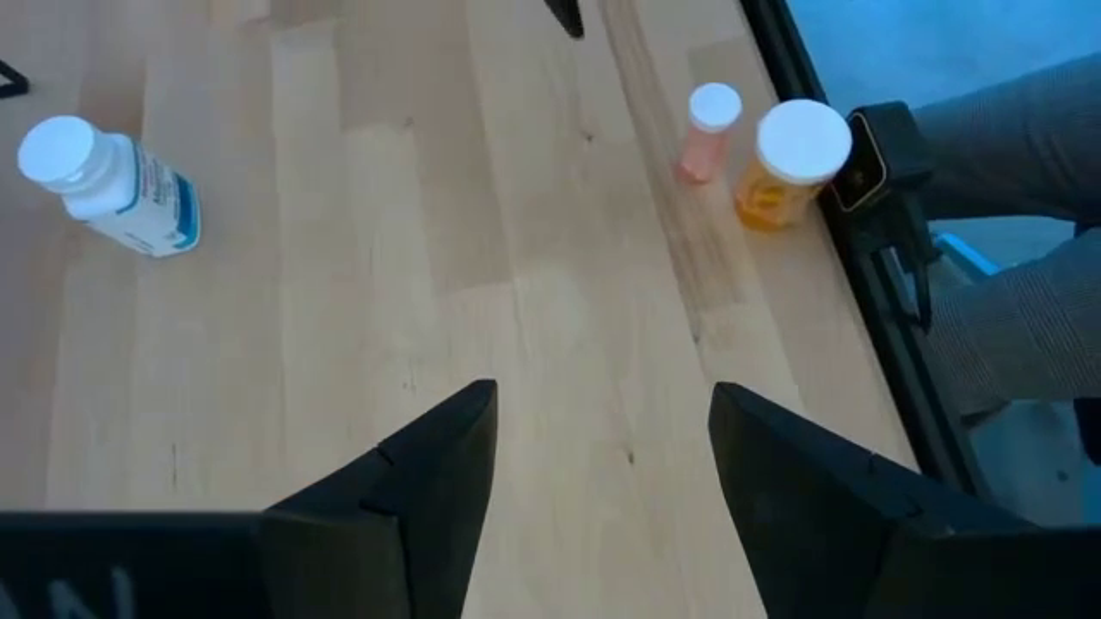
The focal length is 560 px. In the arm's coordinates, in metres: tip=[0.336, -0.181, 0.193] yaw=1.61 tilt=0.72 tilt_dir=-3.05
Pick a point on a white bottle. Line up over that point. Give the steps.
White bottle: pixel (105, 181)
Spot straight below the gripper: (594, 485)
Offset right in the picture ≈ -0.254 m
Offset up in the picture ≈ 0.148 m
Picture right, in the arm's axes = (cos(yaw), sin(yaw)) = (cos(1.61), sin(1.61)) = (-0.039, 0.999)
Picture up, in the arm's axes = (-sin(yaw), cos(yaw)) = (-0.999, -0.039)
Move = offset right × picture right + offset up × picture up = -0.254 × (-0.039, 0.999) + 0.148 × (-0.999, -0.039) = (-0.138, -0.260) m
Target = tip + move = (0.336, -0.181) + (-0.138, -0.260) = (0.198, -0.441) m
Distance to move = √((-0.138)² + (-0.260)²) = 0.294 m
Lined up before the move (within 0.02 m)? 0.294 ≥ 0.02, so no
